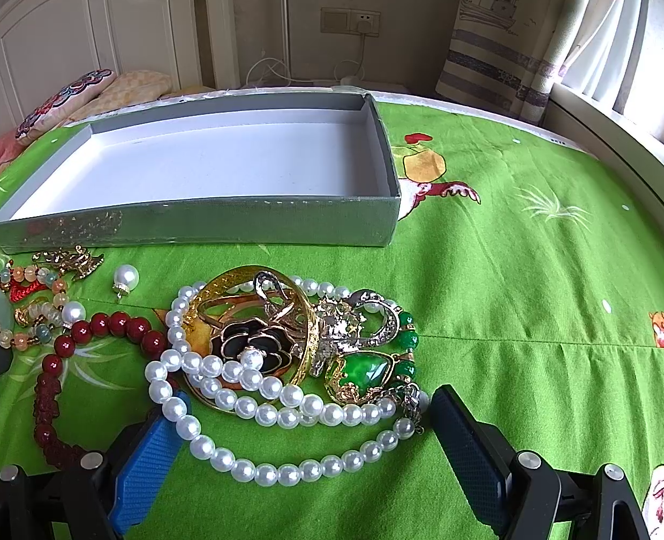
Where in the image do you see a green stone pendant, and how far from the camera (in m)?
(367, 373), 0.117 m

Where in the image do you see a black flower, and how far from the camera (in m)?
[251, 344], 0.108 m

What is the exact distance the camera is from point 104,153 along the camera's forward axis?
26.3 cm

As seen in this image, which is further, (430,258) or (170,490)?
(430,258)

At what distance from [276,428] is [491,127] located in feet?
1.248

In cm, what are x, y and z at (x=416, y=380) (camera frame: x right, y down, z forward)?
(3.3, 4.2, 12.1)

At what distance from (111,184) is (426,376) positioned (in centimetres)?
26.0

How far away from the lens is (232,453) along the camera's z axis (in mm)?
98

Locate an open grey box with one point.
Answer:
(203, 220)

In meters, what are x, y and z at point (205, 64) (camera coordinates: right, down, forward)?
(-0.392, -0.681, 0.867)

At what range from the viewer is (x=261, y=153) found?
24.0 centimetres

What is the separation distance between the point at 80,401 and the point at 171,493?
0.061 metres

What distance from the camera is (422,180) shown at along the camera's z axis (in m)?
0.226

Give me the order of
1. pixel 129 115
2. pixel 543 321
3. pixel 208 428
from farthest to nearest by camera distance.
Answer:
1. pixel 129 115
2. pixel 543 321
3. pixel 208 428

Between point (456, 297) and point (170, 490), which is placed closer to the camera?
point (170, 490)

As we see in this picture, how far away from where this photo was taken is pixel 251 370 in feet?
0.342

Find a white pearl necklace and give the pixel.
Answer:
(288, 416)

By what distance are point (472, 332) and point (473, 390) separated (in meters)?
0.028

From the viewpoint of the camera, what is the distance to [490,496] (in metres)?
0.060

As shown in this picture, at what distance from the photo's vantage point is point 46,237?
15.8cm

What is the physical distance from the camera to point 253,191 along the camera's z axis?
0.203m
